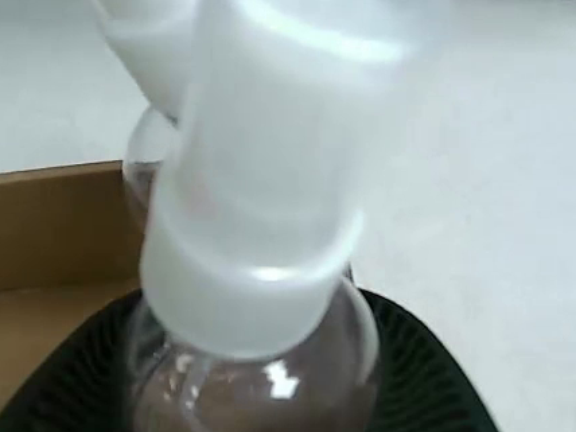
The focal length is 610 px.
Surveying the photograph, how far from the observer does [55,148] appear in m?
0.26

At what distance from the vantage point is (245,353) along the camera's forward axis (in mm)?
99

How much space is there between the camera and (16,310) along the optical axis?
0.20 meters

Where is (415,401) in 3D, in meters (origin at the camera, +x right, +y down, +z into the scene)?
(0.021, 0.030, 0.098)

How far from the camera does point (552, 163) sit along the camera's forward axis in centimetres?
24.7

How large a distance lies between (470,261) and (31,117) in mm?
195

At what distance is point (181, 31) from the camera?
86 mm

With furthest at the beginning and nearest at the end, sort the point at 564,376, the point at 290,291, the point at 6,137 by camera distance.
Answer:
the point at 6,137 → the point at 564,376 → the point at 290,291

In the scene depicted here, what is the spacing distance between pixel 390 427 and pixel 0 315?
15.4cm

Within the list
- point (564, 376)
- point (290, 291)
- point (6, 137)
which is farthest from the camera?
point (6, 137)

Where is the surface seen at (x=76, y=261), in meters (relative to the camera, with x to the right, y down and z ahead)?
(-0.069, 0.015, 0.195)

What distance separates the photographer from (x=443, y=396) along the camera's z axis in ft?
0.32

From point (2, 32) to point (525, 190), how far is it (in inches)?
10.29

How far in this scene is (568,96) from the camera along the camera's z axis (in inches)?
10.74

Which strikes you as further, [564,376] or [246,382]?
[564,376]

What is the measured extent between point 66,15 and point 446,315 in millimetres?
246

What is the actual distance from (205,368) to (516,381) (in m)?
0.12

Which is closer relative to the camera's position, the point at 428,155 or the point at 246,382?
the point at 246,382

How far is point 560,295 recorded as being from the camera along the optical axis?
0.21 metres

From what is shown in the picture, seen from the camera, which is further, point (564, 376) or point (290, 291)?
point (564, 376)

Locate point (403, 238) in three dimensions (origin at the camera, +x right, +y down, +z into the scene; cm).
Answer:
(4.2, 0.8, 22.4)

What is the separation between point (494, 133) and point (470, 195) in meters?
0.04

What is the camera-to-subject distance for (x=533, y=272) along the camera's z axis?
21.4cm
